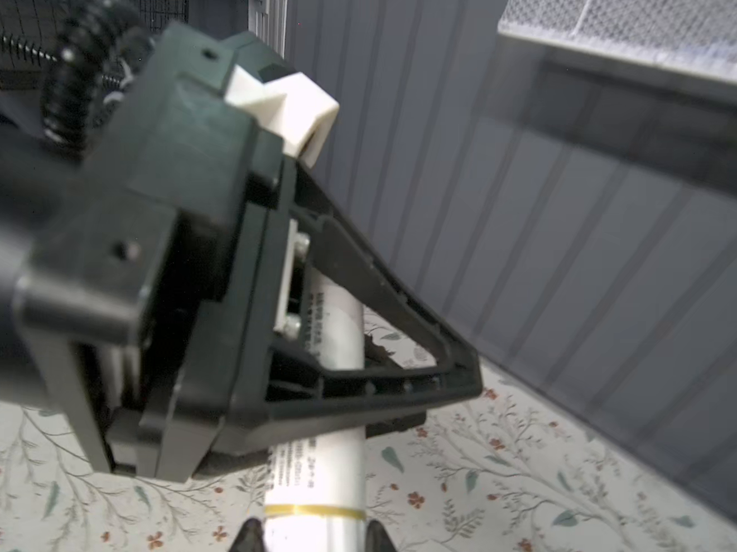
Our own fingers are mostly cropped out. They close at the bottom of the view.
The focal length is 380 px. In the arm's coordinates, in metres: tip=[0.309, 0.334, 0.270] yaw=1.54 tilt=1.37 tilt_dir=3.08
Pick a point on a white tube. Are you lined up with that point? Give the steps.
White tube: pixel (319, 480)
Where the gripper would land, going straight down: (310, 540)
Offset right in the image ≈ 0.000 m
Offset up in the image ≈ 0.003 m
Image right, in the arm's axes = (cos(yaw), sin(yaw)) = (cos(1.54), sin(1.54)) = (0.031, 1.000)
Image up, in the arm's axes = (-sin(yaw), cos(yaw)) = (-1.000, 0.031)
Move = offset right · image right + offset up · image up = 0.000 · (0.031, 1.000) + 0.003 · (-1.000, 0.031) = (-0.003, 0.000) m
Target = tip + move = (0.309, 0.334) + (-0.003, 0.000) = (0.306, 0.334) m
Distance to move = √((-0.003)² + 0.000²) = 0.003 m
Lined up (within 0.02 m)? 0.003 < 0.02, so yes
